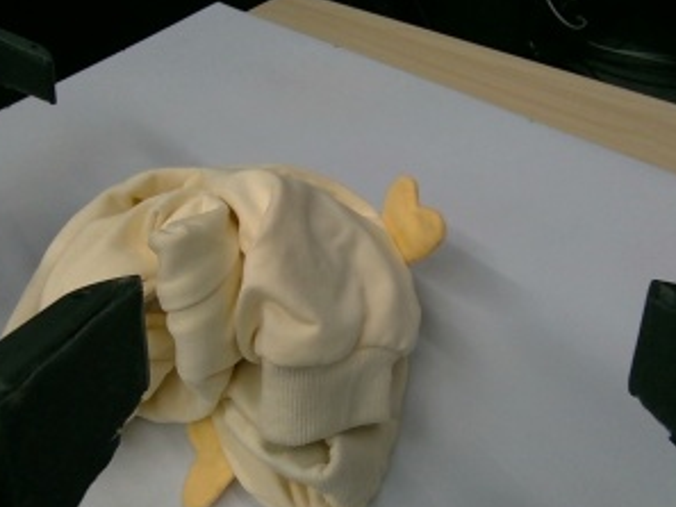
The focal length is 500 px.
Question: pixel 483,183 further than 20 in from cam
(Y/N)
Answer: N.

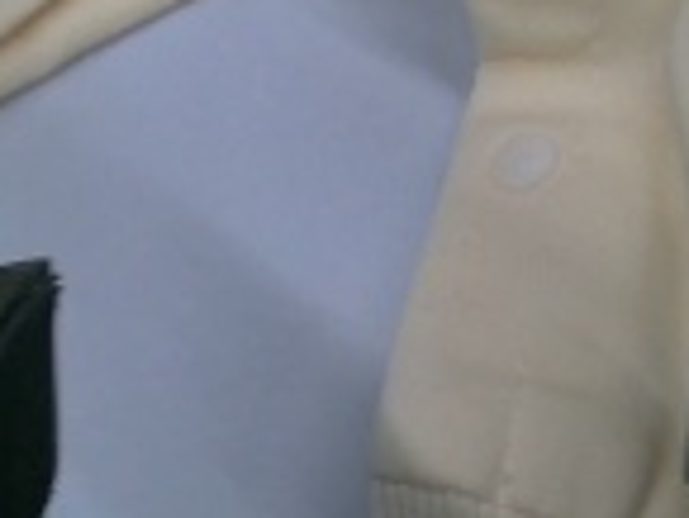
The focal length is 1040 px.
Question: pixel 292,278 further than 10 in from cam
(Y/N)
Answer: N.

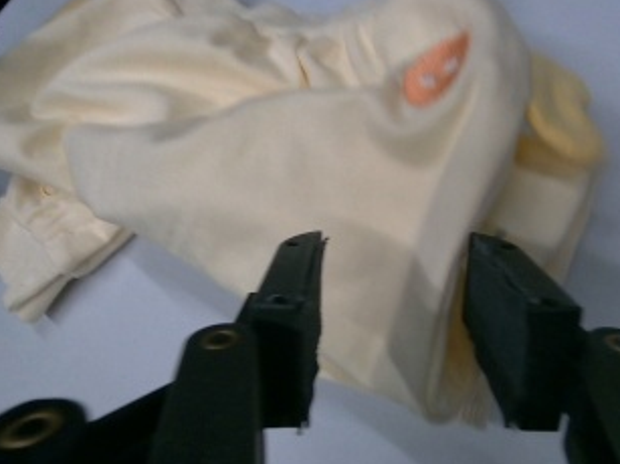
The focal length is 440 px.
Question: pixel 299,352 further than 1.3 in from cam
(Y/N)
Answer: Y.

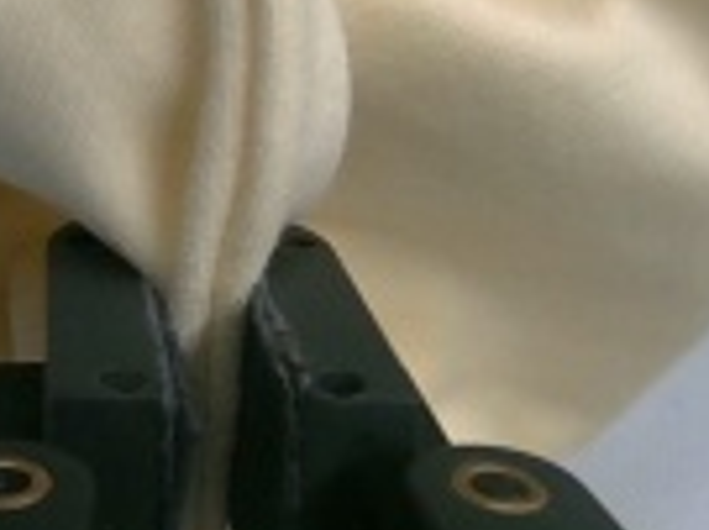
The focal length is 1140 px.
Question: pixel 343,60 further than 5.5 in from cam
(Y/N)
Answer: N.

